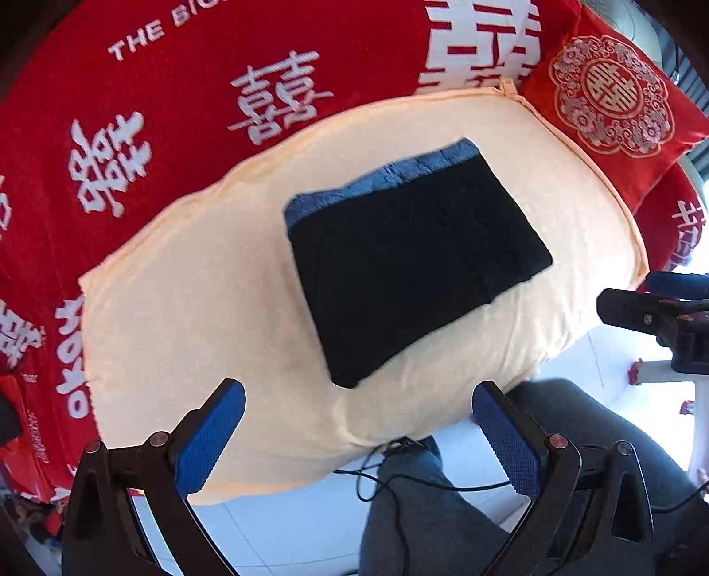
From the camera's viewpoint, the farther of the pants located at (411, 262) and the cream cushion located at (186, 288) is the cream cushion.
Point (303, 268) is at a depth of 28.1 centimeters.
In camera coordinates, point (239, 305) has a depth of 36.0 centimeters.
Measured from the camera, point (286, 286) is 36.5 centimeters away.
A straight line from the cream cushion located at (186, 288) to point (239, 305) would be 10.8 centimeters long.
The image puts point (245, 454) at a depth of 31.5 centimeters.
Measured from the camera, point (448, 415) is 34.3 centimeters away.
